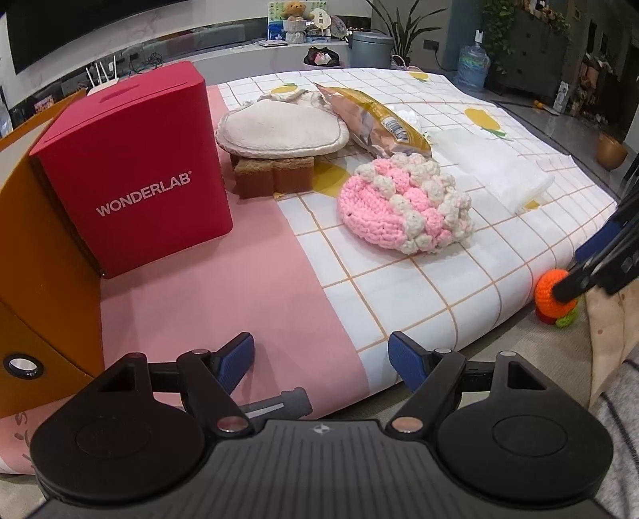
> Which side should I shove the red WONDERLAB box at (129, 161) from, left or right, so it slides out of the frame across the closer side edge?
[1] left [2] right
2
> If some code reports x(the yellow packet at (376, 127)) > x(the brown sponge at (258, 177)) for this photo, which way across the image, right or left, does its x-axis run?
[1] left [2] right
2
